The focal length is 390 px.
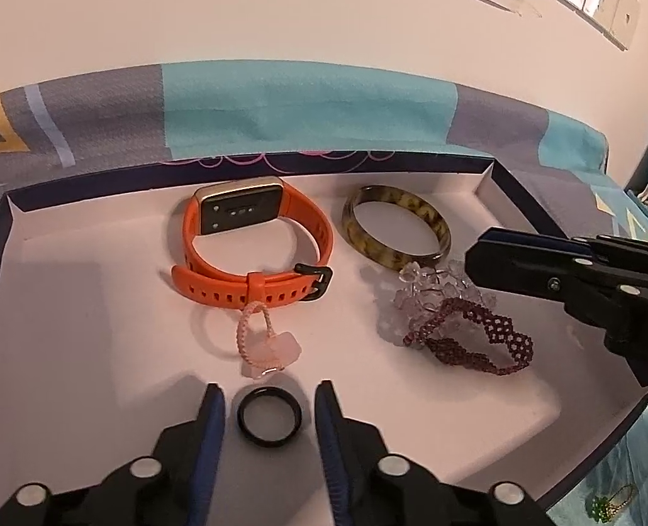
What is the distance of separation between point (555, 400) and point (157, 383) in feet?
0.601

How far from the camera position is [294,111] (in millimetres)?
272

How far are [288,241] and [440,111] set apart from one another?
0.748 ft

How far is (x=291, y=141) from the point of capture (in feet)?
0.923

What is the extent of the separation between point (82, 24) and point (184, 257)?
178mm

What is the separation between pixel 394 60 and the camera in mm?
296

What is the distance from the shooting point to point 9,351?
111 millimetres

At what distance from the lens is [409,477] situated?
7.3 cm

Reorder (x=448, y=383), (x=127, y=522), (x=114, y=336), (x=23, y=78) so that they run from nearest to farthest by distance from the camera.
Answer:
(x=127, y=522), (x=114, y=336), (x=448, y=383), (x=23, y=78)

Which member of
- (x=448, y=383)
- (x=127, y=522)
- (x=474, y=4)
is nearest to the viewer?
(x=127, y=522)

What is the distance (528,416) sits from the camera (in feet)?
0.495

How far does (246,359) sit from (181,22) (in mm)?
220

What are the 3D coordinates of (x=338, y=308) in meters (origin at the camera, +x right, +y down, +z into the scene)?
(0.006, 0.019, 0.166)

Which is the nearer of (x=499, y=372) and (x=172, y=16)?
(x=499, y=372)

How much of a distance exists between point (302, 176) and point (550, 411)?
174 millimetres

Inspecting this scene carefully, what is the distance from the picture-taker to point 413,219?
0.225m

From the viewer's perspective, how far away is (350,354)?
152mm

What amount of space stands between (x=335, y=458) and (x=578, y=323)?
0.641 feet

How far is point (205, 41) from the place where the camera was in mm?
227

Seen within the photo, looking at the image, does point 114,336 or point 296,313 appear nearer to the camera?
point 114,336

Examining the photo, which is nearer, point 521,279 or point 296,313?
point 521,279

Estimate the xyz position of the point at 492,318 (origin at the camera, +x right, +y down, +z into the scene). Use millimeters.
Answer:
(79, 24, 166)

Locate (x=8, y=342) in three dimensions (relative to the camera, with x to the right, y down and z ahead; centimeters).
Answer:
(-12.3, 2.9, 11.3)
